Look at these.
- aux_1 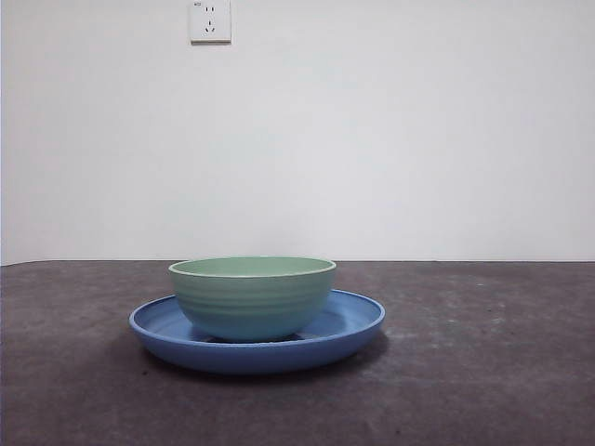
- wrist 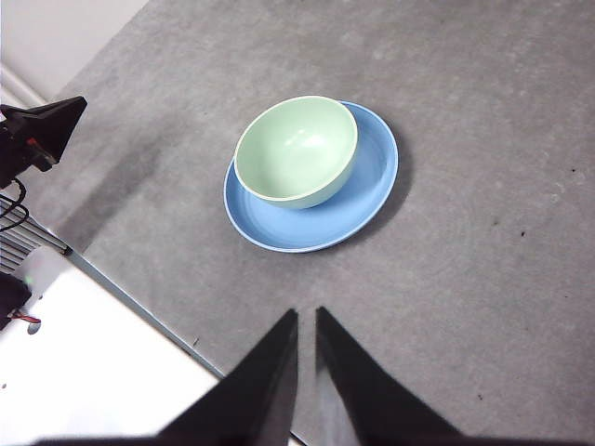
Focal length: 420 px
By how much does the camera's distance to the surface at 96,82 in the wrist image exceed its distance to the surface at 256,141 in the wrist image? 0.248 m.
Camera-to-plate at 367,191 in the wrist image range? 0.441 m.
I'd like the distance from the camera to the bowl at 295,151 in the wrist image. 0.488 m.
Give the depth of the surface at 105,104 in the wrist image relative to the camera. 0.678 m.
